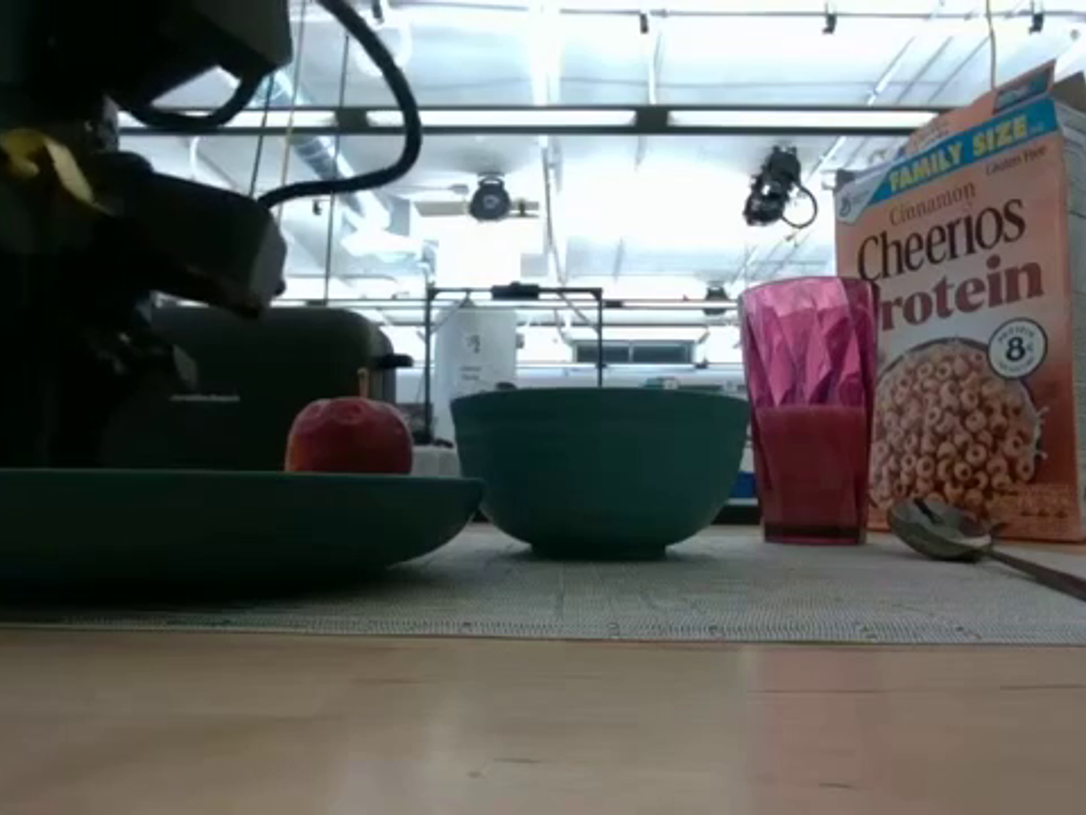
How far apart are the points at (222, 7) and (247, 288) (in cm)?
8.9
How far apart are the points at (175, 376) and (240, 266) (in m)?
0.093
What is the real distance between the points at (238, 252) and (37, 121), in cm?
7.9
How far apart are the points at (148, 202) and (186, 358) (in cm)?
10.0
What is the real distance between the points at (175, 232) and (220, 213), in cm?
1.6
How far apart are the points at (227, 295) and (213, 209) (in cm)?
3.8
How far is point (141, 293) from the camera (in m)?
0.286
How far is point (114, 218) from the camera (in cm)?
24.6
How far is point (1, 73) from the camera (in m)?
0.248
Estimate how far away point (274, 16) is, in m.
0.258
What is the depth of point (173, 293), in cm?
29.0
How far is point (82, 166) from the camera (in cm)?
24.8
